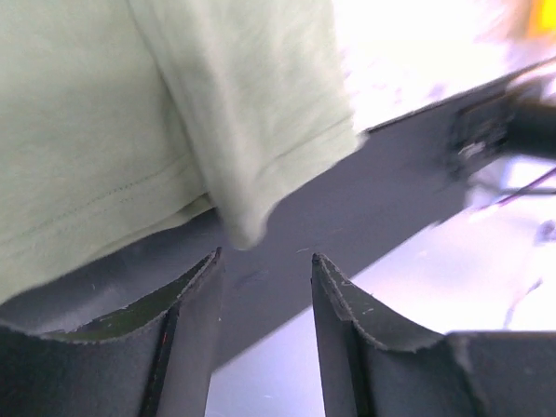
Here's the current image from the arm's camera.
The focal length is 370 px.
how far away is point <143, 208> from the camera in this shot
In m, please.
0.185 m
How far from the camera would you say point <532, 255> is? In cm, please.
67.1 cm
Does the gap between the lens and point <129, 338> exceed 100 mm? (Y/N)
N
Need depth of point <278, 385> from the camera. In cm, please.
29.8 cm
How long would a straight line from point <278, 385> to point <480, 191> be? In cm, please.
31.8 cm
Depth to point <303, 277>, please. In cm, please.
27.1 cm
